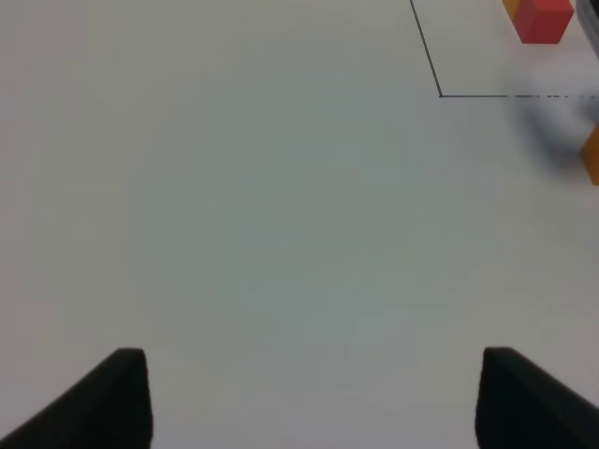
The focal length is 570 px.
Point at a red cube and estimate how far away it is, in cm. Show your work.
Pixel: (541, 21)
Edge pixels: (514, 21), (568, 21)
Apparent size = 568 - 514 = 54 px
Physical size: about 5.6 cm
Depth = focal length * physical size / apparent size = 570 * 5.6 / 54 = 59.1 cm
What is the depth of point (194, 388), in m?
0.11
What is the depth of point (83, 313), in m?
0.37
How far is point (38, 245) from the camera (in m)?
0.40
